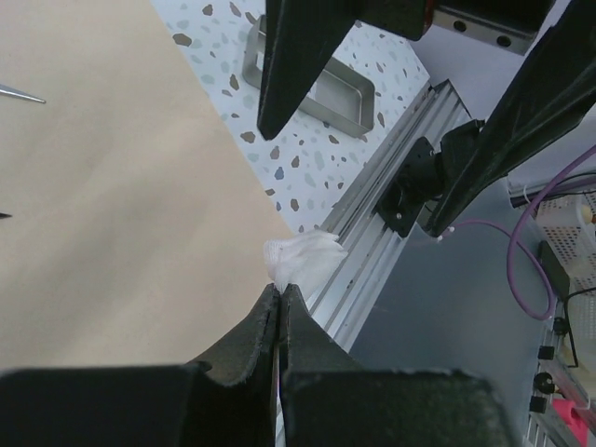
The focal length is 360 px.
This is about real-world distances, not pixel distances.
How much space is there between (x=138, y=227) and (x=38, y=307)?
3.85 inches

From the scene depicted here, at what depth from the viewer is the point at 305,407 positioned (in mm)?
31

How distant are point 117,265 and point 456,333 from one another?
505 millimetres

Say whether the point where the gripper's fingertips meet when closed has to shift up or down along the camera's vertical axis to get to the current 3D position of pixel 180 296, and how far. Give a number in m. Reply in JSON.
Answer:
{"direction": "down", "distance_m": 0.042}

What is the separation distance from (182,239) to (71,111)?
0.149 m

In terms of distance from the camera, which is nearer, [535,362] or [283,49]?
[283,49]

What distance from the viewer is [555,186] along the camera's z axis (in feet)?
2.427

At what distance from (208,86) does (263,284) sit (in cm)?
23.2

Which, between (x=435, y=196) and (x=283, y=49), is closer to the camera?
(x=283, y=49)

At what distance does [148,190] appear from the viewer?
13.54 inches

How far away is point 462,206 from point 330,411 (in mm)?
117

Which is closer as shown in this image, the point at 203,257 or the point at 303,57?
the point at 303,57

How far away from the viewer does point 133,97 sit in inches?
13.91

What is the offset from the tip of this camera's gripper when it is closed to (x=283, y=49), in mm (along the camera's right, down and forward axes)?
(0, -98, 3)

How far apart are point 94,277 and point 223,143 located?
18.8cm

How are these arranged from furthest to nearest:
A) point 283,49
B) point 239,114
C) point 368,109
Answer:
point 368,109, point 239,114, point 283,49

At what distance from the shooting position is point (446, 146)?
1.622 ft

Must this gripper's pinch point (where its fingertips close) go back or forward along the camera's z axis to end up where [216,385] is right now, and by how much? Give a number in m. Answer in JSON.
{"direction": "back", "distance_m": 0.107}

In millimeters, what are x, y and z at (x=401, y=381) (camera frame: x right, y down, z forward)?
(9, 14, 33)

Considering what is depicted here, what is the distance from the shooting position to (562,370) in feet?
2.405

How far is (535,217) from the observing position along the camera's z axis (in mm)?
861

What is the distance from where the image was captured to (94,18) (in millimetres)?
346

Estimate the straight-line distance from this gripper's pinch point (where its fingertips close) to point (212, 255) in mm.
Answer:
236

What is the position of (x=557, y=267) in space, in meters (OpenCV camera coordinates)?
(0.609, 0.099, 0.863)

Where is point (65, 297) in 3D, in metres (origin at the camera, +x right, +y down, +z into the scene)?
(-0.191, 0.057, 0.288)

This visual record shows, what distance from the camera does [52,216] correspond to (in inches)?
11.57

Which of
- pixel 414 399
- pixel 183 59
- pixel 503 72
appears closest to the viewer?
pixel 414 399
